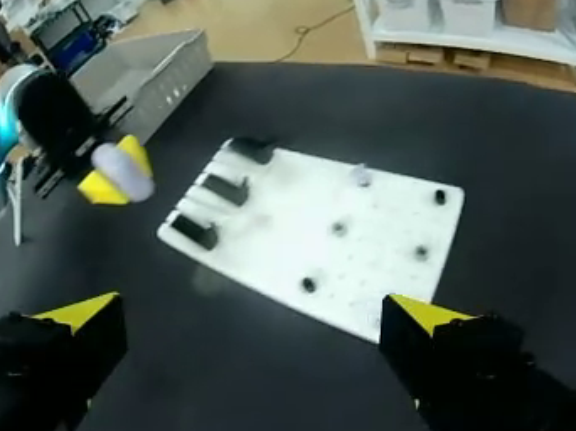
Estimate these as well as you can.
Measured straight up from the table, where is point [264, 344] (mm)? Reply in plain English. It's 0 mm up.
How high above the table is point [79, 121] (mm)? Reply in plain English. It's 159 mm up.
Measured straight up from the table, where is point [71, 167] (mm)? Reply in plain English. It's 145 mm up.
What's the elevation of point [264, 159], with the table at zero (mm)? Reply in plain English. It's 19 mm up.
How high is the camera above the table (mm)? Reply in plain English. It's 287 mm up.
